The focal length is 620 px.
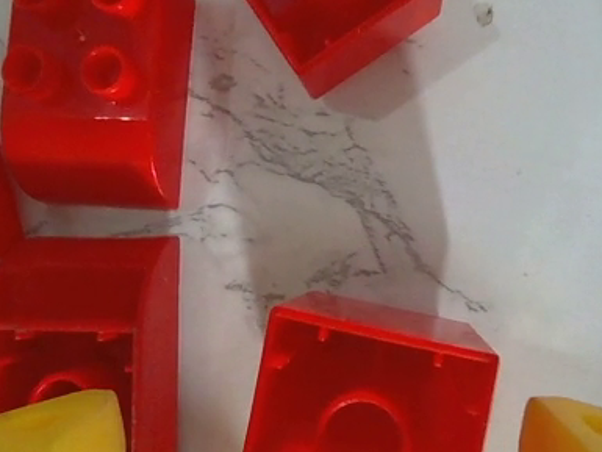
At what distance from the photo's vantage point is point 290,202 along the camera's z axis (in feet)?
0.425

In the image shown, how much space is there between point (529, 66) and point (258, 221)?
6.4 cm

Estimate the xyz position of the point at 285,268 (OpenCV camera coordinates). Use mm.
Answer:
(-3, 9, 129)

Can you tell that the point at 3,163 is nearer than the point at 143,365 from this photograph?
No

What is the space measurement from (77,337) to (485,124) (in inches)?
3.50

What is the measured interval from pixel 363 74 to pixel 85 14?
5.6cm

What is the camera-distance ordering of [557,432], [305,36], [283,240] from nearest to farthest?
1. [557,432]
2. [305,36]
3. [283,240]

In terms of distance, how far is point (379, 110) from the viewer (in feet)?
0.417

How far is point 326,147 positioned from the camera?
12.9cm

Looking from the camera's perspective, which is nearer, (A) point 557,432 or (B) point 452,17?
(A) point 557,432

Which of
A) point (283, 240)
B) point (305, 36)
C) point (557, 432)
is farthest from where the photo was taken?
point (283, 240)

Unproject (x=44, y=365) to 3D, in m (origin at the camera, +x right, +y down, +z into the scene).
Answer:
(-0.047, 0.025, 0.116)

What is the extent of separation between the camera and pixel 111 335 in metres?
0.111

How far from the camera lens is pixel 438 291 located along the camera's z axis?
124mm

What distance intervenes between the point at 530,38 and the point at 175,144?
0.077m

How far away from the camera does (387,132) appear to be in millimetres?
127

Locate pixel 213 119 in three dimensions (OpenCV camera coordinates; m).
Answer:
(-0.019, -0.023, 0.133)

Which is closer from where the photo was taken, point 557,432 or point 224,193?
point 557,432

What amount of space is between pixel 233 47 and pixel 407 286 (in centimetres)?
6.3

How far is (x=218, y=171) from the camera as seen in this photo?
132 mm

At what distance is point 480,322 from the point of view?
0.122 meters

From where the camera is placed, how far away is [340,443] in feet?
0.282

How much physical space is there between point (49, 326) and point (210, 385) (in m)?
0.035
